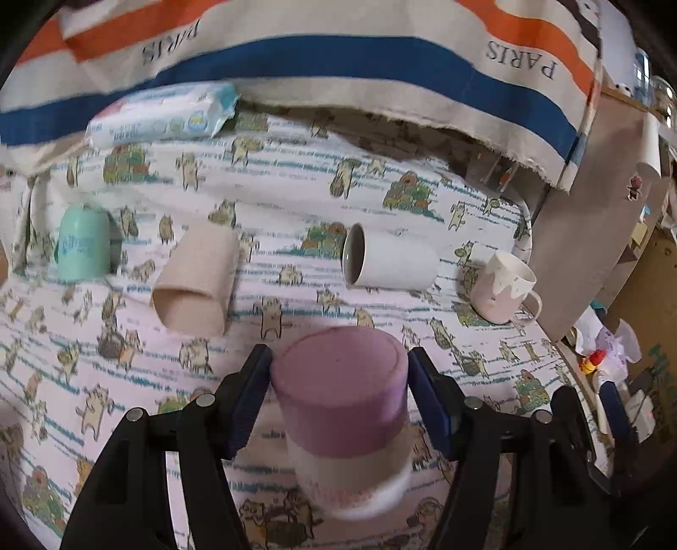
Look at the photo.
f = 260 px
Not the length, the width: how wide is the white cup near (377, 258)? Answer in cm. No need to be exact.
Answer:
7 cm
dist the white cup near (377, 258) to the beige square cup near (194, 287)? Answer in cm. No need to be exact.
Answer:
20 cm
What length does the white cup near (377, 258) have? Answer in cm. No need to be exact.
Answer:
13 cm
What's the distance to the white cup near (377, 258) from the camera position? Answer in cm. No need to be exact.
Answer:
29 cm
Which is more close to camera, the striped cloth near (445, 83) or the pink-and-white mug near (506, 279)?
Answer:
the striped cloth
